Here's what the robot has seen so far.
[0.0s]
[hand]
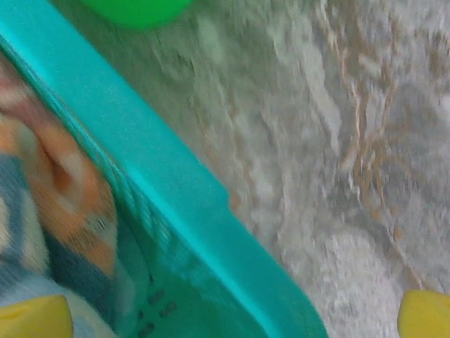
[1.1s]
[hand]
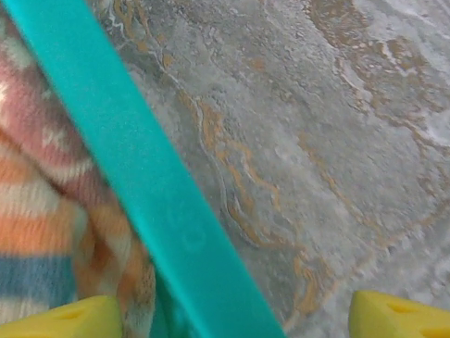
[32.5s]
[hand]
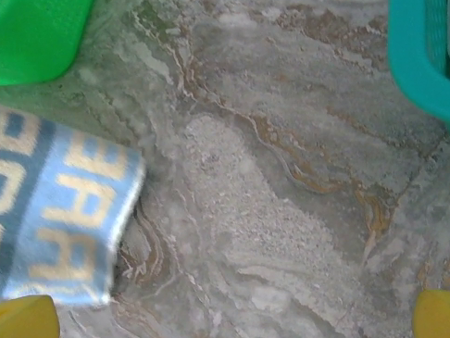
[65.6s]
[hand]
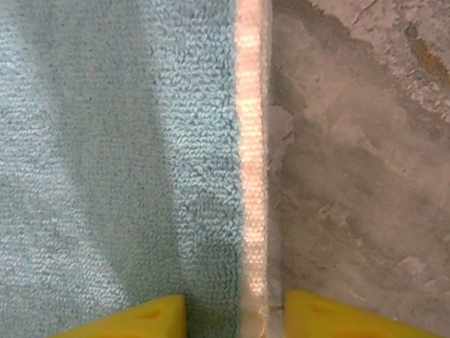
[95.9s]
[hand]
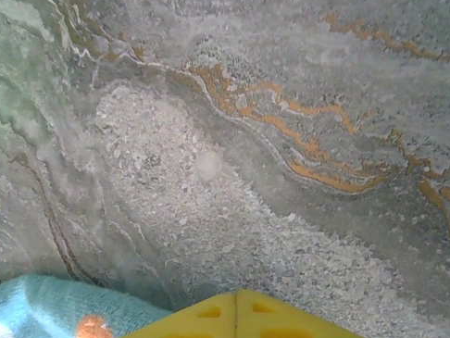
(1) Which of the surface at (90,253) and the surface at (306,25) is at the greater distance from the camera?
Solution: the surface at (90,253)
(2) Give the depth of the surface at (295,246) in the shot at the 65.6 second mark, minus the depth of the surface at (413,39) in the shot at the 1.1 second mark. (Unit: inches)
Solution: -4.1 inches
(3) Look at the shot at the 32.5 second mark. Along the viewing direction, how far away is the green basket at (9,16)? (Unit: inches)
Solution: 10.9 inches
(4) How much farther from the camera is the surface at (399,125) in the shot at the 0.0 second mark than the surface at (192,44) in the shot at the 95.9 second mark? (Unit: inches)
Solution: 2.3 inches
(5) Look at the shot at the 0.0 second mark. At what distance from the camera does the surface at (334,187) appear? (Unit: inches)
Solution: 7.9 inches
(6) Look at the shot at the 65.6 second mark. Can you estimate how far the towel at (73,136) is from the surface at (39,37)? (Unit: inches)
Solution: 1.1 inches
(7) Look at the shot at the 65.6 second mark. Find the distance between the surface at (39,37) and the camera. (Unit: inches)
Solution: 3.8 inches
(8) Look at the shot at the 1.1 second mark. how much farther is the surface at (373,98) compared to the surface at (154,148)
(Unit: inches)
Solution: 4.2 inches
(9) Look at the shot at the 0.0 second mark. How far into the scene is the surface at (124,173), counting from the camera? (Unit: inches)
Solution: 3.9 inches
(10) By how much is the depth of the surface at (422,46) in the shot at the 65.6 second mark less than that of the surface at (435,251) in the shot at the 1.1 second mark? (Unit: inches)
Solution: 4.0 inches
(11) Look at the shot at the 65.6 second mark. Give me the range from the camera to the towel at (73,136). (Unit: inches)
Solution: 3.8 inches
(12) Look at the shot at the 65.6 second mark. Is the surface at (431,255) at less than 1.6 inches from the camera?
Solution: no
